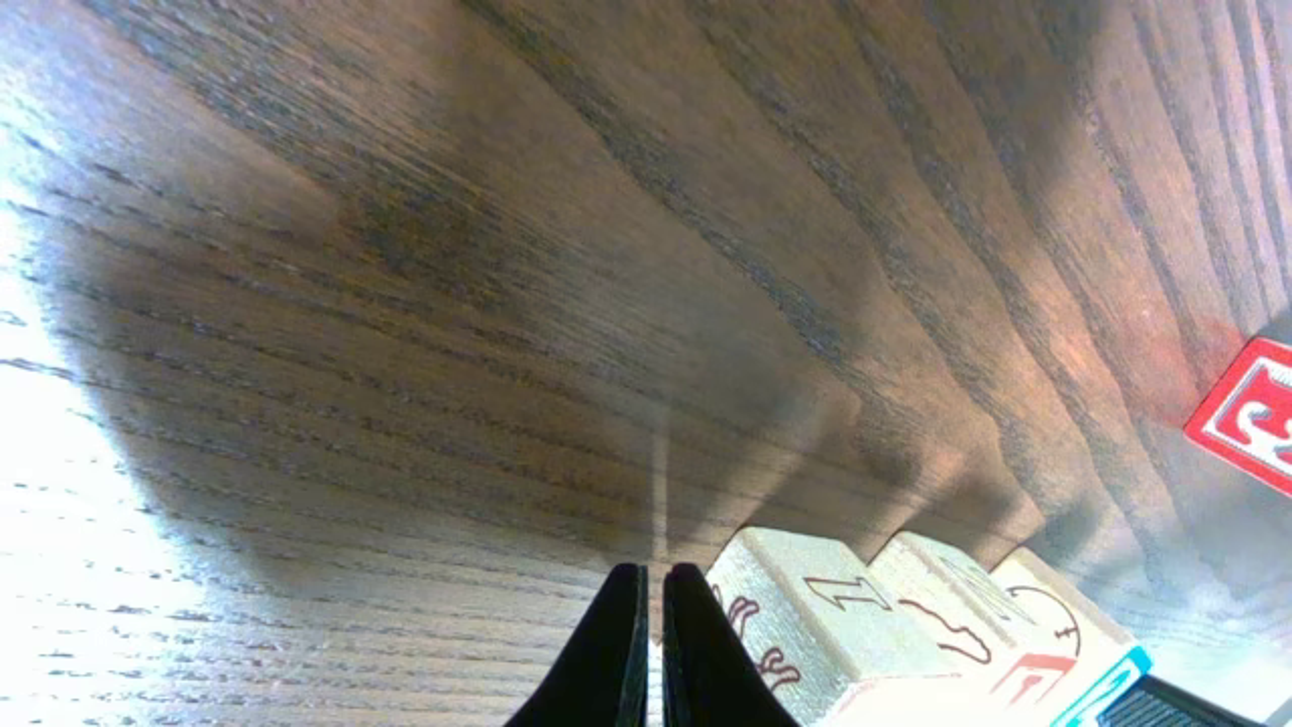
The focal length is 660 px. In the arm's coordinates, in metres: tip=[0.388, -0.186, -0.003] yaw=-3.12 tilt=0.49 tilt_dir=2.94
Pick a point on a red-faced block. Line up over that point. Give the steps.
Red-faced block: at (1240, 425)
Going straight down, the gripper lands at: (625, 563)
Error right in the picture ≈ 0.160 m
Error up in the picture ≈ -0.016 m (measured parallel to the ground, though from here the point appears above the landing spot)
Picture right, in the arm's axes = (cos(yaw), sin(yaw)) = (cos(-3.12), sin(-3.12)) = (-1.000, -0.022)
Picture up, in the arm's axes = (-sin(yaw), cos(yaw)) = (0.022, -1.000)
Move = error right · picture right + error up · picture up = 0.160 · (-1.000, -0.022) + (-0.016) · (0.022, -1.000) = (-0.160, 0.012) m
Target = tip + move = (0.388, -0.186) + (-0.160, 0.012) = (0.228, -0.174) m
Length of the move = √((-0.160)² + 0.012²) = 0.160 m
Lined up already (within 0.02 m)? 0.160 ≥ 0.02, so no
